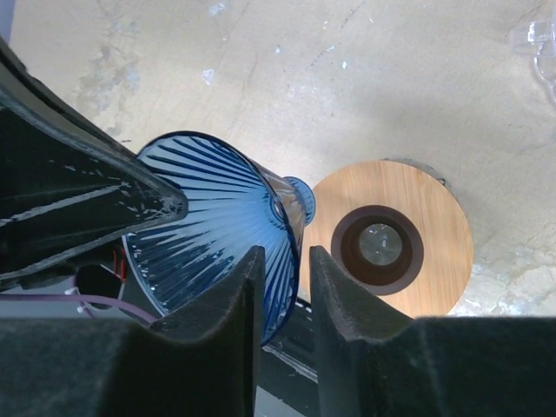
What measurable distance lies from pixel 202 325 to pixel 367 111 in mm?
312

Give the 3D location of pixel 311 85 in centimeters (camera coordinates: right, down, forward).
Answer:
(3.3, -11.9, 36.8)

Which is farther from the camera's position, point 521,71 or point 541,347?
point 521,71

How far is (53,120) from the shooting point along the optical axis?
129mm

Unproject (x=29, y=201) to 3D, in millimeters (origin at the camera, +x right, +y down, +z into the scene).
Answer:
(-89, -2, 138)

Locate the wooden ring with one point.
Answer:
(428, 235)

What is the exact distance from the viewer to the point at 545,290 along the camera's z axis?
0.301 meters

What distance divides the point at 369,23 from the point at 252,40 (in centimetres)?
12.0

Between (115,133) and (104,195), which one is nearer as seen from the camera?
(104,195)

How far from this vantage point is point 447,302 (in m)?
0.233

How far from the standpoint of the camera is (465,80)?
312 millimetres

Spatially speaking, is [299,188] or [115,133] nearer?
[299,188]

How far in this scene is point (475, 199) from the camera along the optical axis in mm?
317

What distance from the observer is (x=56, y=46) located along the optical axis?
506mm

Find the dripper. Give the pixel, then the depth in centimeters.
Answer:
[211, 218], 18.7 centimeters

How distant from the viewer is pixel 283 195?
0.154 meters

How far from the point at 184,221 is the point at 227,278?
84 mm

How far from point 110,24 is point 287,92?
25.2 cm

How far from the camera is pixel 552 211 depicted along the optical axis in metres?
0.294
